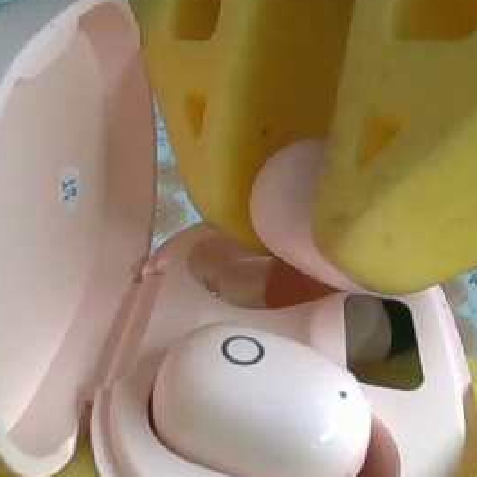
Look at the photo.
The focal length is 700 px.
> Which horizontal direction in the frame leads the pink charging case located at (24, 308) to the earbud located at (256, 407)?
right
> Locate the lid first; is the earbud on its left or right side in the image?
right
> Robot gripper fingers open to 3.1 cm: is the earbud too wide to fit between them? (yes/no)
No.
